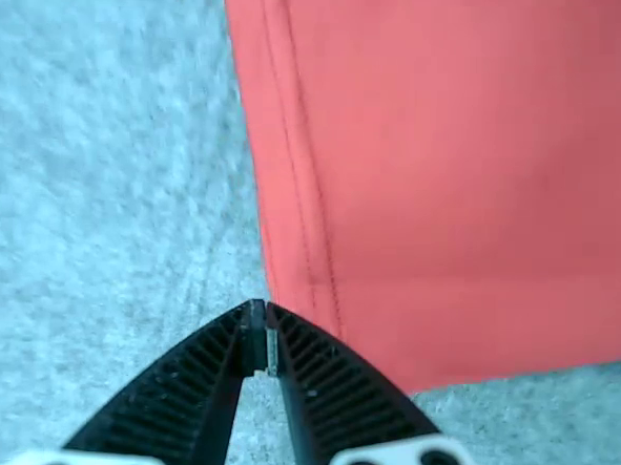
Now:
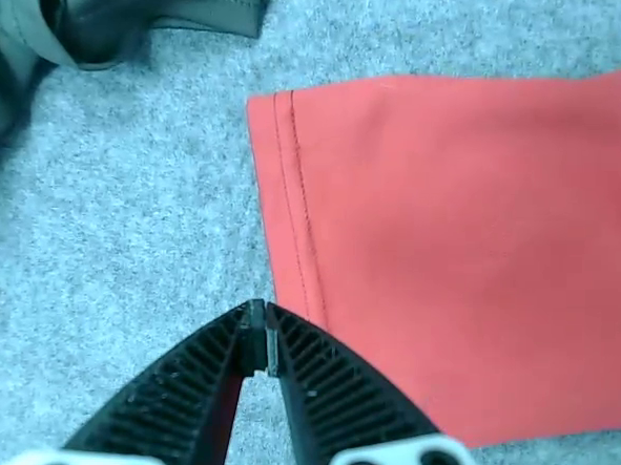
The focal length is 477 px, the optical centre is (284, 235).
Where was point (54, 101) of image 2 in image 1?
out of view
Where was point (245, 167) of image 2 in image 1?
[211, 14]
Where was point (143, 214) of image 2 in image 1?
[78, 83]
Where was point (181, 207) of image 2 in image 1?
[128, 72]
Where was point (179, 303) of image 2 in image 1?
[133, 202]
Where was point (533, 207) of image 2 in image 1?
[589, 66]
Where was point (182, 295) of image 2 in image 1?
[136, 191]
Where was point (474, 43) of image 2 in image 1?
out of view
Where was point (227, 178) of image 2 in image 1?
[188, 31]
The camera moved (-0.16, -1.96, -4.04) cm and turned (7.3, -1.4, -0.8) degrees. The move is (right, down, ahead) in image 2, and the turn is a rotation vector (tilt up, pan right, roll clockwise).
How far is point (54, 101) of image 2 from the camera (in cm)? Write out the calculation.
Match in image 1: out of view, so can't triangulate
Depth ≈ 19.0 cm
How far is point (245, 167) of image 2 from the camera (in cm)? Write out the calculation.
Match in image 1: (211, 14)
Lens distortion: small
With the camera's turn undone = (211, 14) rotated by (-7.3, 1.4, 0.8) degrees = (229, 84)
Parallax in y = 84 - 167 = -83 px
Pixels from centre = 84 - 235 = -151 px
Depth = (focal length * move down - pixels from centre * move ahead) / parallax = (477 * (-1.96) - (-151) * (-4.04)) / (-83) = (-934.92 - 610.04) / (-83) = -1544.96 / (-83) = 18.6 cm
